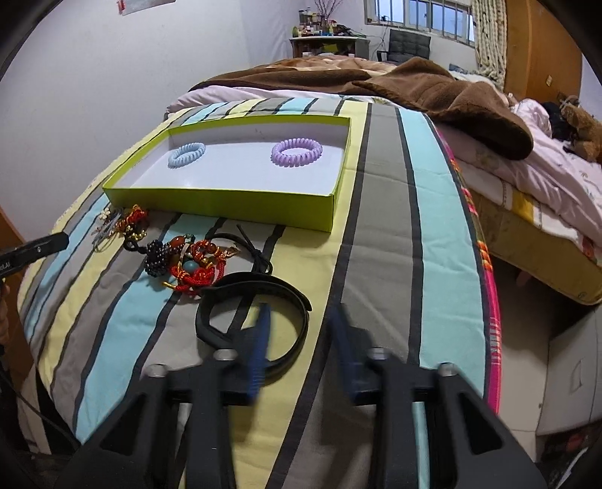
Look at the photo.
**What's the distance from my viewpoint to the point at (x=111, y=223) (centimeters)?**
19.1 cm

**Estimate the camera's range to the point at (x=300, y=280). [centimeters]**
14.5 cm

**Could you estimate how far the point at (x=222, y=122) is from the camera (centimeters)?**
26.6 cm

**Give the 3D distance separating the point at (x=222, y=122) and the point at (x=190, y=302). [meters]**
0.247 m

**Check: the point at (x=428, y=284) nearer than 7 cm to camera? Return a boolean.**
False

